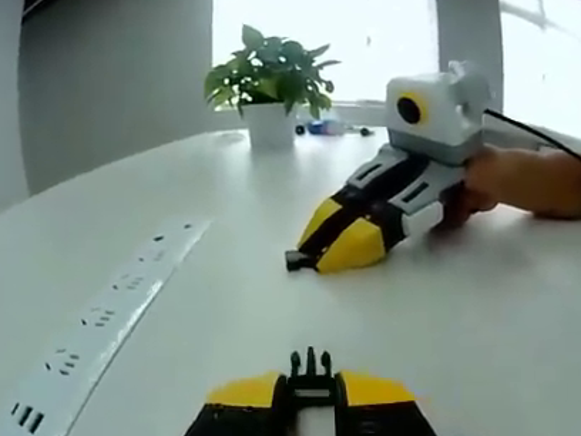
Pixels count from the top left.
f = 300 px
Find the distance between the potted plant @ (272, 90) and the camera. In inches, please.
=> 27.1 in or so.
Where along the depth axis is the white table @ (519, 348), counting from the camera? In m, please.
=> Looks like 0.122 m.
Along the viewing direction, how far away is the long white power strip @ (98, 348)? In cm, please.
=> The camera is 14.0 cm from the long white power strip @ (98, 348).
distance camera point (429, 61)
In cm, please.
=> Around 196.4 cm.
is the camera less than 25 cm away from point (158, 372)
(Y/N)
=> Y
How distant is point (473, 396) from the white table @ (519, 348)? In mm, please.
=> About 50 mm.
